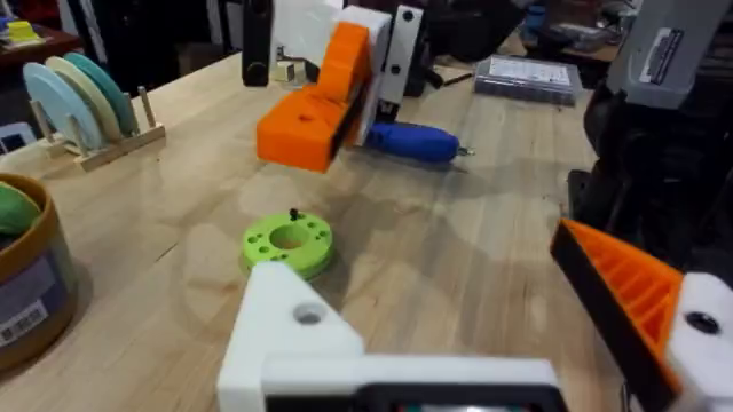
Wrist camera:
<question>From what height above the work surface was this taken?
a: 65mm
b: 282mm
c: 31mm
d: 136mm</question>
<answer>b</answer>
